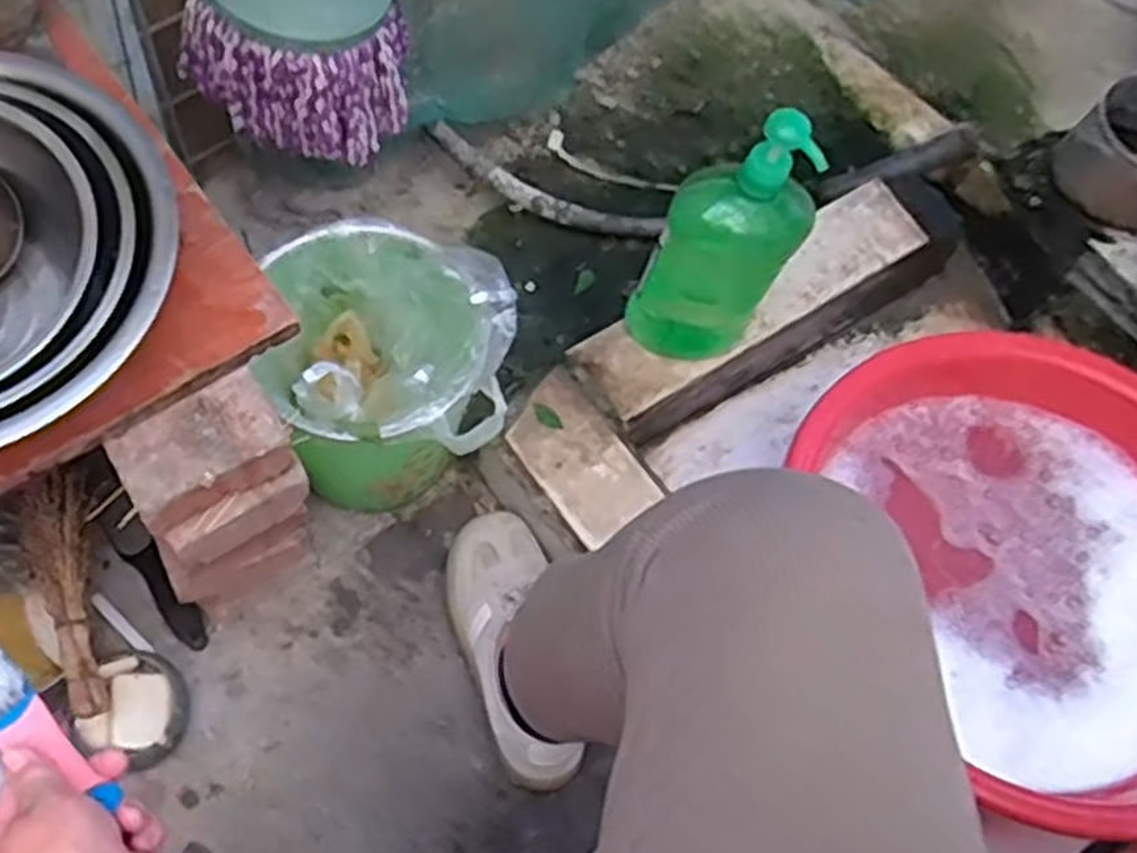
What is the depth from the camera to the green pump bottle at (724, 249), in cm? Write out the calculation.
Edge pixels: (805, 113), (647, 352)
Real size across the line of sight ≈ 25.0 cm
Size in the image = sqrt((805 - 647)^2 + (352 - 113)^2) = 287 px
Focal length ≈ 960 px
Depth = focal length * real size / size in the image = 960 * 25.0 / 287 = 83.6 cm
